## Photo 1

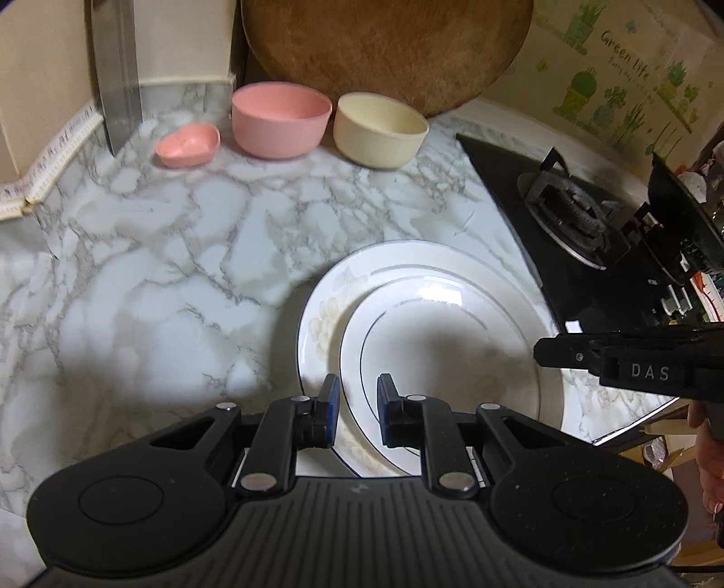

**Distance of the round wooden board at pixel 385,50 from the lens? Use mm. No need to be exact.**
343

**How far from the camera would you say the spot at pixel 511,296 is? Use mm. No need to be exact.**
263

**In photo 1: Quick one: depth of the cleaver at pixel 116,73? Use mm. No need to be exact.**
234

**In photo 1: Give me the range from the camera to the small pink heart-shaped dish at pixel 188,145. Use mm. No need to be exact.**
316

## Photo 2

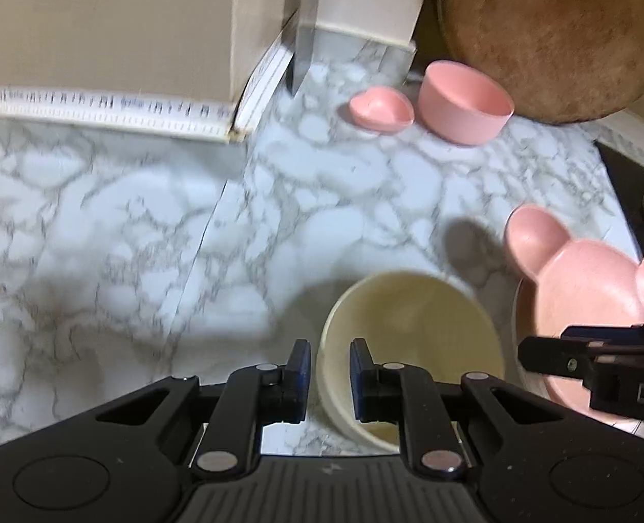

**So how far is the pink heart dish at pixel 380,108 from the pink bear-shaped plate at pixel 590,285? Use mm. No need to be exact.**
292

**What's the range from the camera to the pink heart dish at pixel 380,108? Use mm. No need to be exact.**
408

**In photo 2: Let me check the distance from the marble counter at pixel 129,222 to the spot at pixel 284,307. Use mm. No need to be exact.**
148

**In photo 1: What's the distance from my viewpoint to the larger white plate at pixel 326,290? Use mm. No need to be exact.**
219

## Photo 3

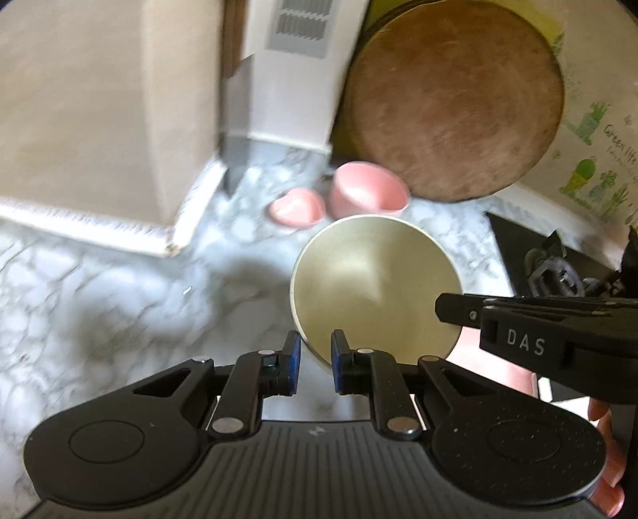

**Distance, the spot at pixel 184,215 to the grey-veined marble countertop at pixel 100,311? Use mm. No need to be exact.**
150

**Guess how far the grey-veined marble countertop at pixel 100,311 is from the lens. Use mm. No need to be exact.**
271

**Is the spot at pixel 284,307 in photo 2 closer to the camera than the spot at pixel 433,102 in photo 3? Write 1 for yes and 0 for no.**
1

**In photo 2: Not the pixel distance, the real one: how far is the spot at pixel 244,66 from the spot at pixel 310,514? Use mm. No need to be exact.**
300

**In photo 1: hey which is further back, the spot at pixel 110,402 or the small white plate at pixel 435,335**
small white plate at pixel 435,335

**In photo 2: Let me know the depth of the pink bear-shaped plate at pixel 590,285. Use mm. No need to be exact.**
287

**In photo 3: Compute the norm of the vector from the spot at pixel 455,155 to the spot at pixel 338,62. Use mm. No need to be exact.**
241

